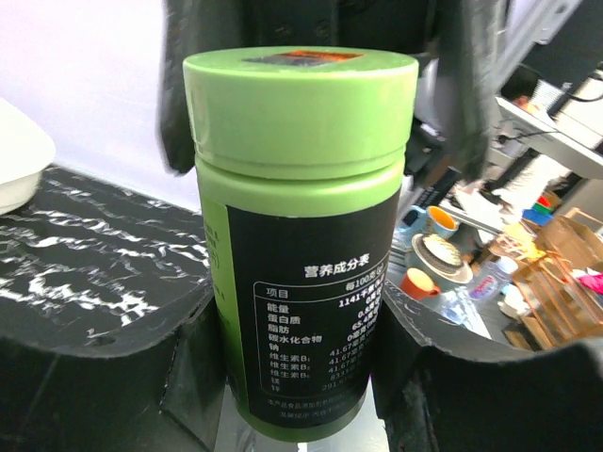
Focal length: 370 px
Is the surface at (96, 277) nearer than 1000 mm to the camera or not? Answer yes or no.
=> yes
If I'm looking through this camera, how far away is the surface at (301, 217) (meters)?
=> 0.07 m
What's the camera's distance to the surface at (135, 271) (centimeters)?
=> 55 cm
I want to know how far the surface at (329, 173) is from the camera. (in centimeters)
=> 7 cm
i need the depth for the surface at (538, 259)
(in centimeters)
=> 269 cm
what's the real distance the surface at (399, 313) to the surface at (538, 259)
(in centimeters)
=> 312 cm
